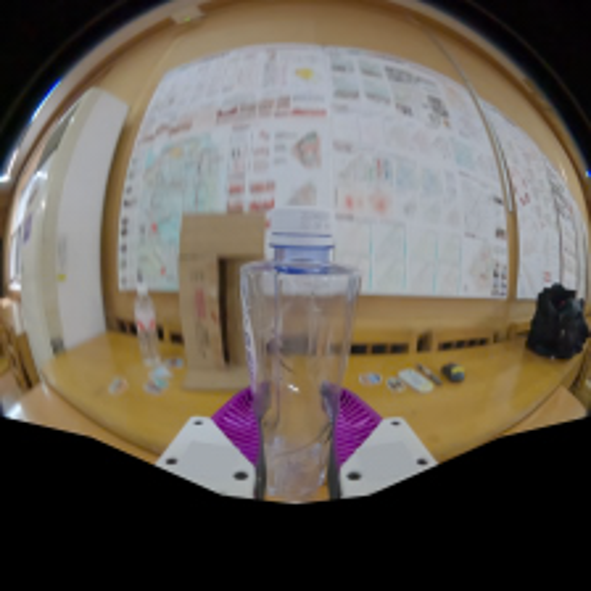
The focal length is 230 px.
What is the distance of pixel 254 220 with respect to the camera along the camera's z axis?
1.733ft

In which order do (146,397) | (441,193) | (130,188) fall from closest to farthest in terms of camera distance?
(146,397) < (441,193) < (130,188)

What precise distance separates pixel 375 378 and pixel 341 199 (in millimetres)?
536

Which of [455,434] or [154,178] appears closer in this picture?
[455,434]

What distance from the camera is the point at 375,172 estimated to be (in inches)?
25.63

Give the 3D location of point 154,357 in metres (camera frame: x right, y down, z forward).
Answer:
(-0.401, 0.178, 0.547)

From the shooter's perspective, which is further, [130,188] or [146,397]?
[130,188]

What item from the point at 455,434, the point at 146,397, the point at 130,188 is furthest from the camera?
the point at 130,188

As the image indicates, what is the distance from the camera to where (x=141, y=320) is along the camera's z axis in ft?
1.70

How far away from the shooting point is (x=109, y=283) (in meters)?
0.76

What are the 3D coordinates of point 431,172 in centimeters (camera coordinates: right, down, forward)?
(48.7, -43.8, 63.3)

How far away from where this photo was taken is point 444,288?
0.69 metres

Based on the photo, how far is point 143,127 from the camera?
639 mm

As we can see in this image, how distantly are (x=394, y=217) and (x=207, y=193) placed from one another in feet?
2.06

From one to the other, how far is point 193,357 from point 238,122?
0.80 metres

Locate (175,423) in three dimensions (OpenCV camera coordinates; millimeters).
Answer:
(-225, 241, 337)

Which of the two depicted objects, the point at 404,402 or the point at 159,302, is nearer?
the point at 404,402

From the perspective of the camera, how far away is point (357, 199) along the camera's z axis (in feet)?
2.19

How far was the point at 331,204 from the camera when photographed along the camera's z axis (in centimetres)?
67.5

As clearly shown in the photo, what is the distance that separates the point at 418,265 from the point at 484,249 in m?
0.34

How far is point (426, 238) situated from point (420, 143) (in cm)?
37.6

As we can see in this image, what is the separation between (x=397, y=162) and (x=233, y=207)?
1.893 feet

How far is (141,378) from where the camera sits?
46.4cm
